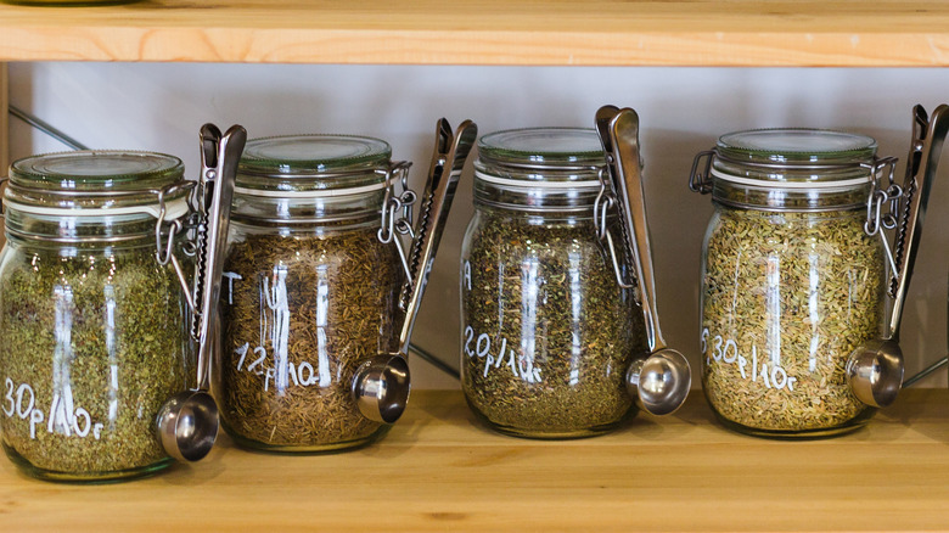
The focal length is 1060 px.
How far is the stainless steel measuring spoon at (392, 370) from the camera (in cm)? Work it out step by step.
Edge pixels: (447, 121), (371, 421)
Physical size across the line of sight ≈ 23.5 cm
Apparent size = sqrt((447 - 371)^2 + (421 - 121)^2) = 309 px
Depth = focal length * physical size / apparent size = 1060 * 23.5 / 309 = 80.6 cm
